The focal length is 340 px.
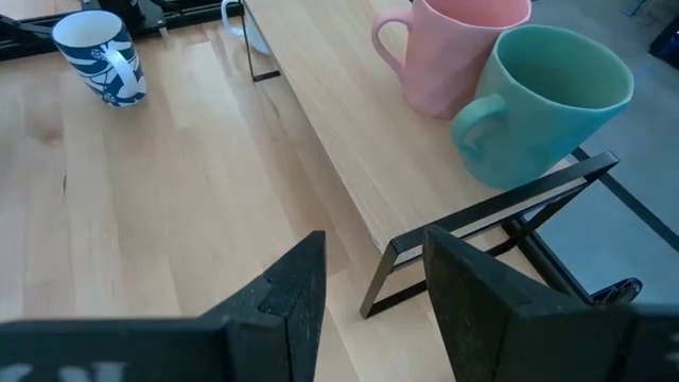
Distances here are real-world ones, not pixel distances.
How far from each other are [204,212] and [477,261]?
392mm

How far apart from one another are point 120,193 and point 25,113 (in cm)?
21.9

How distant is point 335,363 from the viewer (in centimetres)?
33.8

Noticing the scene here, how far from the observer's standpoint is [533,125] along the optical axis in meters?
0.216

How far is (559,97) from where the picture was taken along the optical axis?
0.828 ft

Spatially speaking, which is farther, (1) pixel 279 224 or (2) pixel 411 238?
(1) pixel 279 224

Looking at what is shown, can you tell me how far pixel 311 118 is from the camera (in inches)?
12.38

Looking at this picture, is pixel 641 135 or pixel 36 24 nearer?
pixel 36 24

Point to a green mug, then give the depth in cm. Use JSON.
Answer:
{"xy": [541, 101], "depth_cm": 20.3}

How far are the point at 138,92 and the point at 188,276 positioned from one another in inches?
11.64

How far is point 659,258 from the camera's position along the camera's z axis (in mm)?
1327

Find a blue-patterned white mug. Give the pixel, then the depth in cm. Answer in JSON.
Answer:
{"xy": [101, 58], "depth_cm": 42.9}

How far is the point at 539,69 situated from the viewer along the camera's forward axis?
0.255 metres

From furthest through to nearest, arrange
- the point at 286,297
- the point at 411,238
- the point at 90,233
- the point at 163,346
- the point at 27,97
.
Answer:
the point at 27,97 > the point at 90,233 > the point at 411,238 > the point at 286,297 > the point at 163,346

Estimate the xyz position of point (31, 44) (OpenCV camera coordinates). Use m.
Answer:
(-0.491, -0.235, 0.549)

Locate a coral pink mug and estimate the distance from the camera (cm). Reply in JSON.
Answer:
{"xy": [456, 53], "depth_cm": 25.5}

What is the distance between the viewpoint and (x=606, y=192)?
4.876 ft

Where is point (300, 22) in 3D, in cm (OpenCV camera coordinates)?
(-4.4, -19.3, 39.6)

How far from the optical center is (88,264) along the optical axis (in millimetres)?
376

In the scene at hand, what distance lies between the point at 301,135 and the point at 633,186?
5.584ft
